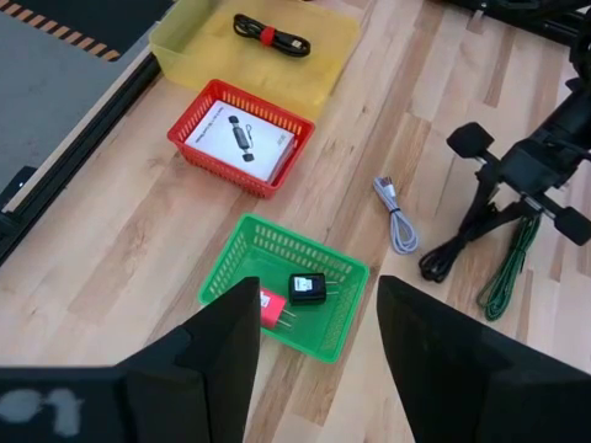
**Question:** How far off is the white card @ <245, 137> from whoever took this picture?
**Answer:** About 51.1 cm

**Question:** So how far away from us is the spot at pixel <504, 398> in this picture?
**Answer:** About 5.6 cm

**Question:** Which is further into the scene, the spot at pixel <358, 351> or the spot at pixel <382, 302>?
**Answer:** The spot at pixel <358, 351>

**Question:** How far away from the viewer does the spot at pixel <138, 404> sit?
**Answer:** About 3.6 cm

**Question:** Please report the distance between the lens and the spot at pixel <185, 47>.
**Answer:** About 61.5 cm

